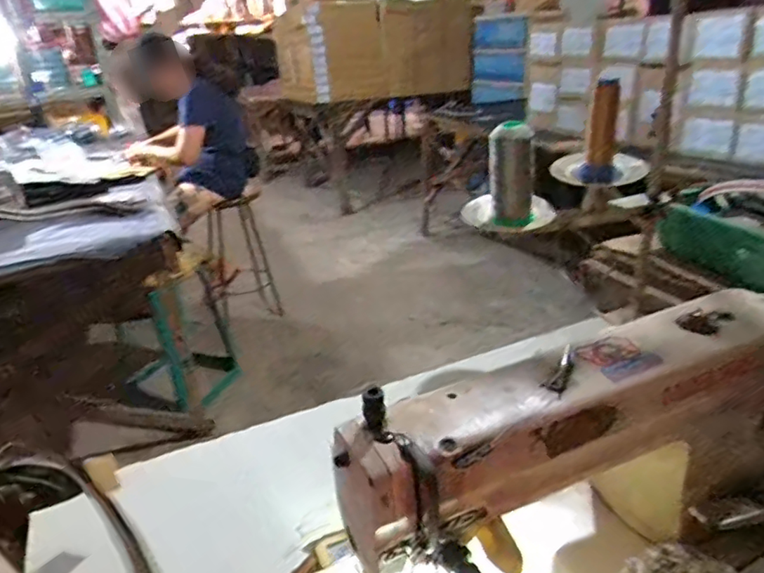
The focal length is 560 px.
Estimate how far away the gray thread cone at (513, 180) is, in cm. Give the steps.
Opposite edges: (511, 120), (510, 227)
Real size ≈ 14.1 cm
Apparent size = √((511 − 510)² + (227 − 120)²) = 107 px
Depth = focal length × real size / apparent size = 560 × 14.1 / 107 = 73.8 cm
